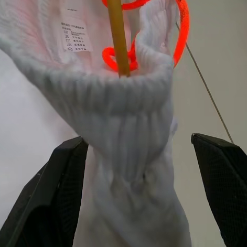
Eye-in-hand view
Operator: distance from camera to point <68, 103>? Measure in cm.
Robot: I'd say 6.5cm.
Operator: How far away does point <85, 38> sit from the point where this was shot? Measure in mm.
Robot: It's about 135mm away.
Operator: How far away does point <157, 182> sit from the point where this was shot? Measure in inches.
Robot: 3.2in from the camera.
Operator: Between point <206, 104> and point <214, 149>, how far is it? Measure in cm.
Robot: Looks like 19.0cm.
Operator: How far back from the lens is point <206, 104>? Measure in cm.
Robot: It's about 25.5cm away.
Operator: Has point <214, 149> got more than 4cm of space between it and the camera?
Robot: Yes
